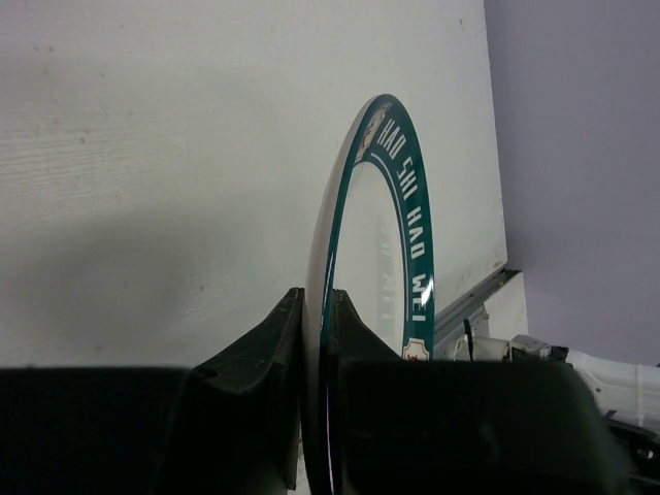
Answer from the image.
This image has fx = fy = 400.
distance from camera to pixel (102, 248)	27.8 centimetres.
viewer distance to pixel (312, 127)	41.9 centimetres.
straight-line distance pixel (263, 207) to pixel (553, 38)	65.6 centimetres.
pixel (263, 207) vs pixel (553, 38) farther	Pixel (553, 38).
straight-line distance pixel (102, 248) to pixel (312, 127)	23.6 centimetres.
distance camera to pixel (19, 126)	24.3 centimetres.
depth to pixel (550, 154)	75.7 centimetres.
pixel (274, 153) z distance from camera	38.4 centimetres.
